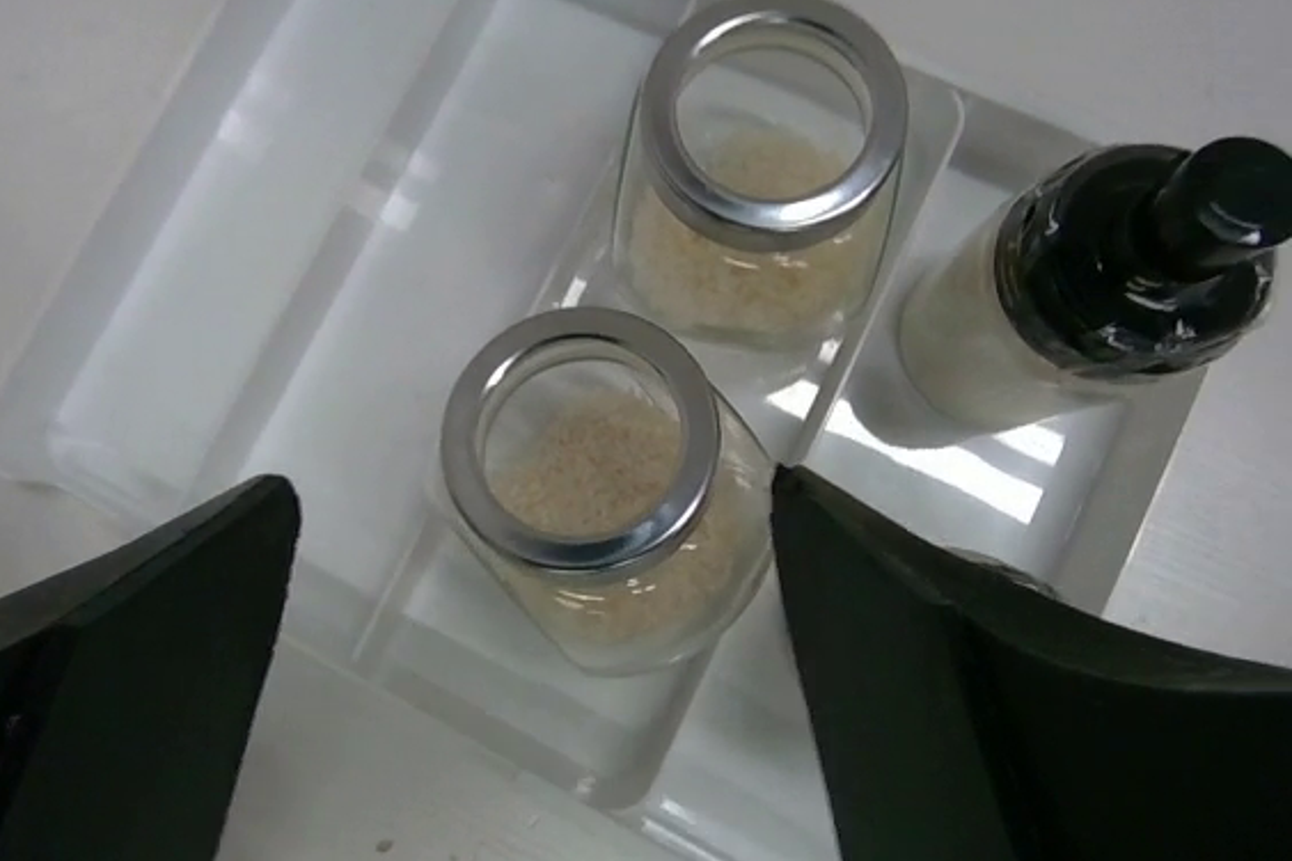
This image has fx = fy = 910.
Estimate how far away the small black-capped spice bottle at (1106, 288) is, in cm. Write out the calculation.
Real size ≈ 5.6 cm
Edges: (1065, 166), (1138, 381)
Size in pixels = sqrt((1138 - 1065)^2 + (381 - 166)^2) = 227 px
Distance = focal length * real size / size in pixels = 910 * 5.6 / 227 = 22.4 cm
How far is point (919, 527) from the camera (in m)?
0.314
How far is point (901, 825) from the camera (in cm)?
9.4
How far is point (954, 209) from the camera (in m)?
0.330
